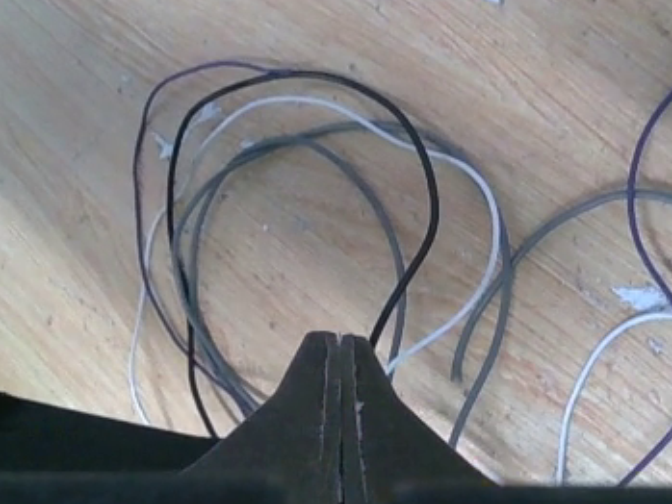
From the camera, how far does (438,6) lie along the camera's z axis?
0.819ft

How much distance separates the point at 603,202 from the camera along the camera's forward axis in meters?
0.223

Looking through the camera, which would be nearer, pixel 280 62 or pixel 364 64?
pixel 364 64

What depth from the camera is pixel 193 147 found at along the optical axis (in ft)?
1.038

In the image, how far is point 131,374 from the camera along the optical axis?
0.350 metres

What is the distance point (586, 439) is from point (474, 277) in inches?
2.45

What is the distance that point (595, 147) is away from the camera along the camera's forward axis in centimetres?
22.4

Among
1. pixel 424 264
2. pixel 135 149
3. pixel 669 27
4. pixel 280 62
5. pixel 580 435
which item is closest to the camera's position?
pixel 669 27

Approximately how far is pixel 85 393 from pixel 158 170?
0.121 metres

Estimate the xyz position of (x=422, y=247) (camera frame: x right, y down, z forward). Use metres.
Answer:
(0.030, -0.002, 0.258)

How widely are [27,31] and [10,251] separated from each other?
11.1 cm

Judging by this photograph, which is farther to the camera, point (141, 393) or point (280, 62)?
point (141, 393)

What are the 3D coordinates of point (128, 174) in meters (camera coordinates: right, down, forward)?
(-0.092, -0.035, 0.340)

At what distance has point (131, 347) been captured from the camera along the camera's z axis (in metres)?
0.348

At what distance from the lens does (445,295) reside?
10.12 inches

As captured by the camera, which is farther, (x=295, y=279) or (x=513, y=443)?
(x=295, y=279)

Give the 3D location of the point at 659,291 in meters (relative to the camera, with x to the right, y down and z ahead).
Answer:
(0.095, 0.012, 0.217)

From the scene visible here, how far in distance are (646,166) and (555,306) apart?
5.1 centimetres

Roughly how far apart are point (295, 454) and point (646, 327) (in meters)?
0.165

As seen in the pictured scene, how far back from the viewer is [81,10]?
1.143 feet

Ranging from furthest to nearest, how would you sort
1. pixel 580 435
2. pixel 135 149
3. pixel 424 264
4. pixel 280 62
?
pixel 135 149
pixel 280 62
pixel 424 264
pixel 580 435

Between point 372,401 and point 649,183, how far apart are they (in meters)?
0.147

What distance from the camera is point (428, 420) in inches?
10.41
